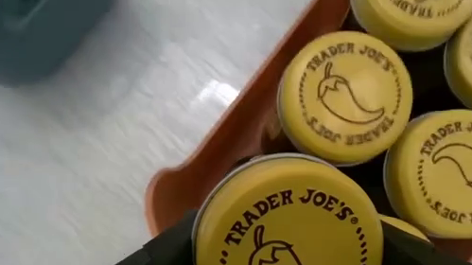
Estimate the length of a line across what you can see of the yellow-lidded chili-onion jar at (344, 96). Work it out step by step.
Actual size ~ 5.0 cm
Edge pixels: (284, 73), (407, 121)
Size in the image = sqrt((407 - 284)**2 + (121 - 73)**2) = 132 px
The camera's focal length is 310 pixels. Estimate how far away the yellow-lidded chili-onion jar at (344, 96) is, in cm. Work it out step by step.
Distance from the camera = focal length * actual size / size in the image = 310 * 5.0 / 132 = 11.7 cm
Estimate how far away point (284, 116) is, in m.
0.116
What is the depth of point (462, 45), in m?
0.125
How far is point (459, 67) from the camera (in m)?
0.126
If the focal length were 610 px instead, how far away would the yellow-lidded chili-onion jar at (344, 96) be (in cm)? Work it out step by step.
Distance from the camera = focal length * actual size / size in the image = 610 * 5.0 / 132 = 23.1 cm
